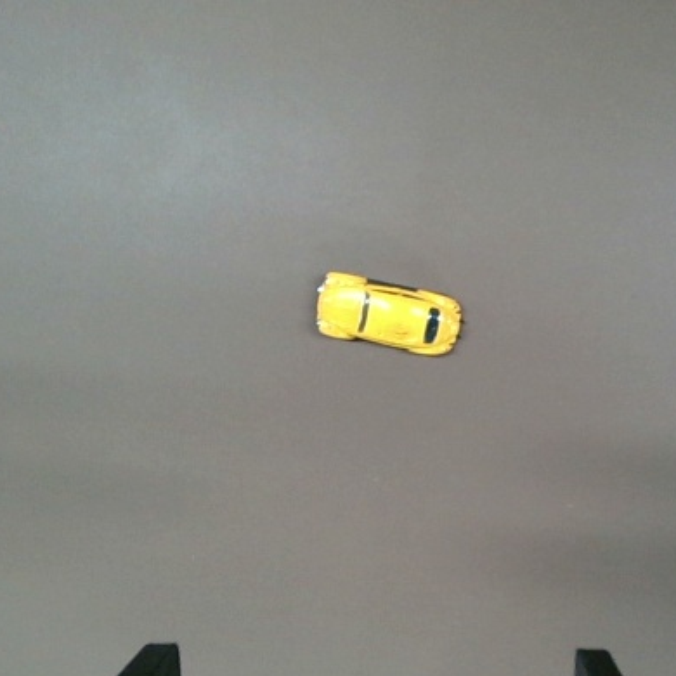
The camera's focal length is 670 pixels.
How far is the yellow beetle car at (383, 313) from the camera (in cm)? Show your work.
Physical size: about 10.7 cm
Edges: (317, 301), (460, 328)
Size in pixels = sqrt((460 - 317)^2 + (328 - 301)^2) = 146 px
Distance from the camera = focal length * physical size / size in pixels = 670 * 10.7 / 146 = 49.1 cm
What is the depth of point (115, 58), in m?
0.48
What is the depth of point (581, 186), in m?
0.49
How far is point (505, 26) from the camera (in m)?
0.47
